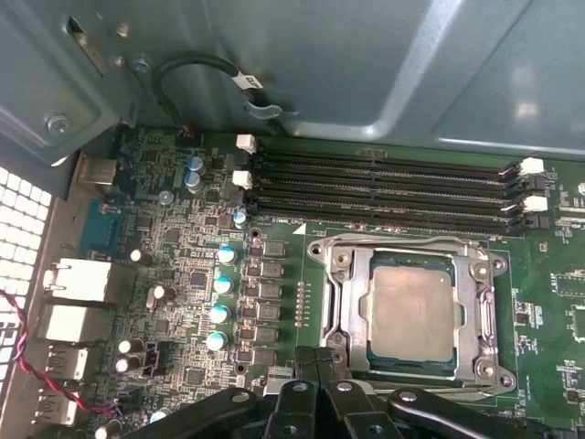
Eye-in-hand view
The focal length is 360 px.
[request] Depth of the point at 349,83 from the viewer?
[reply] 16.4 centimetres.
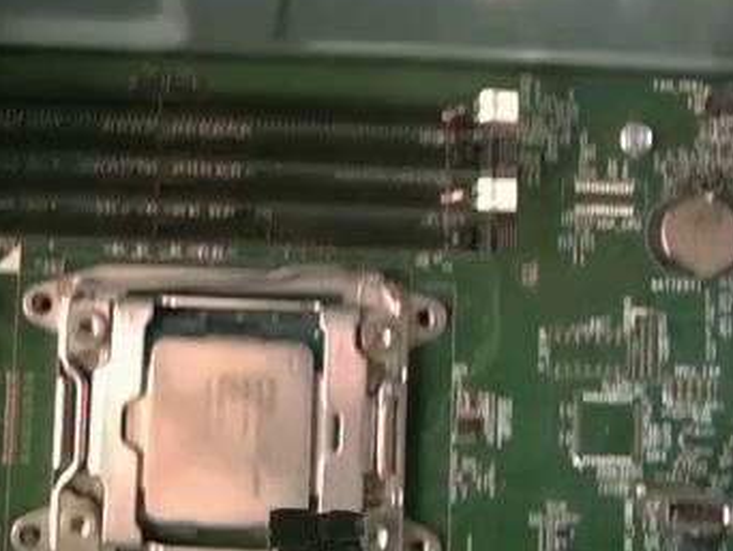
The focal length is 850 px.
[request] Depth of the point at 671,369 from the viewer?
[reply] 22.2 centimetres.
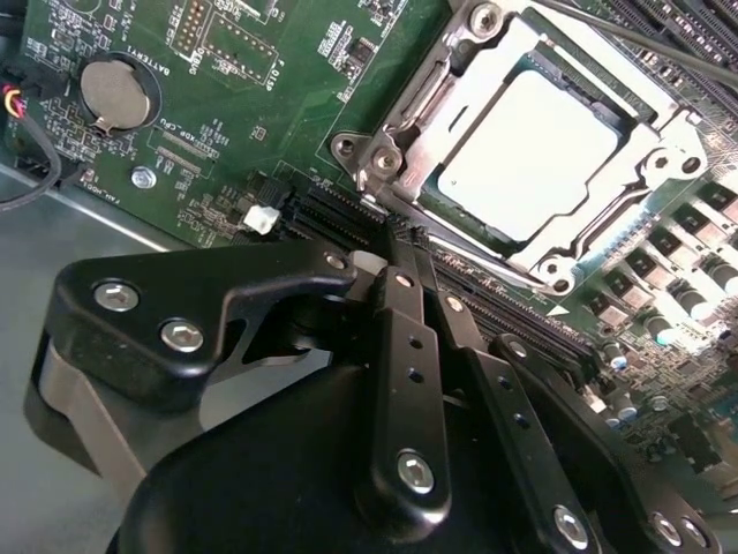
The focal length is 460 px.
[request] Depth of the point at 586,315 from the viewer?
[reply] 17.8 centimetres.
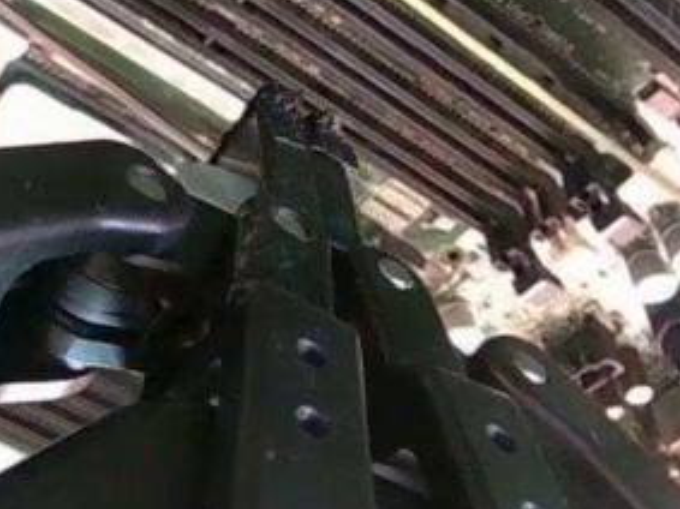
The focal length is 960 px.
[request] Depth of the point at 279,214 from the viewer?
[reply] 12.1 centimetres.
